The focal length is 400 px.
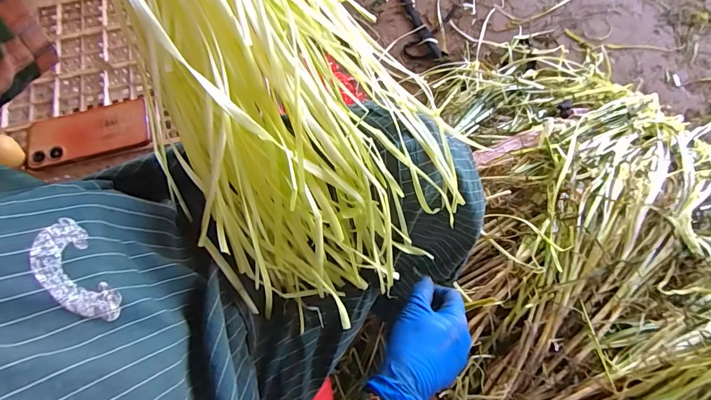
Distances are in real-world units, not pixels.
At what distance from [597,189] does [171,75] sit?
560mm

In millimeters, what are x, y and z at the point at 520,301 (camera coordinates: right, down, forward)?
(220, 135, 533)

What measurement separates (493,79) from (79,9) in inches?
30.22

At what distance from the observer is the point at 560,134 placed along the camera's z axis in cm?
66.0

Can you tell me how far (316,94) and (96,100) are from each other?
0.451 m

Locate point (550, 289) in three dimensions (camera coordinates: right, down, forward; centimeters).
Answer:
(25.3, 11.7, 52.0)

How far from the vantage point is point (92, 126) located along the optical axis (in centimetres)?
55.2

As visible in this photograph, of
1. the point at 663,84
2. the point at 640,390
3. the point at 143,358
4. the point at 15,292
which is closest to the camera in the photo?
the point at 15,292

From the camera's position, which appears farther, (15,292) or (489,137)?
(489,137)

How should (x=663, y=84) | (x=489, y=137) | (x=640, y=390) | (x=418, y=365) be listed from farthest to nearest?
(x=663, y=84), (x=489, y=137), (x=640, y=390), (x=418, y=365)

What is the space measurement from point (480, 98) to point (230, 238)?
664 mm

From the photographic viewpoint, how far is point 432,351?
335 millimetres

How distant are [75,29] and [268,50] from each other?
1.716 ft

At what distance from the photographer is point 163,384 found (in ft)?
0.779

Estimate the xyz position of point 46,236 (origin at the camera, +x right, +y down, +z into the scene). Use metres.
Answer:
(-0.169, 0.020, 0.218)

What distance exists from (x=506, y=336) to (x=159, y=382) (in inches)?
17.63

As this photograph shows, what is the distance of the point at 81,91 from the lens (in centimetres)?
59.0

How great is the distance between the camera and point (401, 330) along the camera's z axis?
34.7 cm

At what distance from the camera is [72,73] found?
23.47 inches

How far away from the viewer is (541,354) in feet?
1.661

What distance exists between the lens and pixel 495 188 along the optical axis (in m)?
0.624

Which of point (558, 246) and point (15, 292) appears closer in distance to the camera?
point (15, 292)

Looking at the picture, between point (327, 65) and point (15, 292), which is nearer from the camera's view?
point (15, 292)
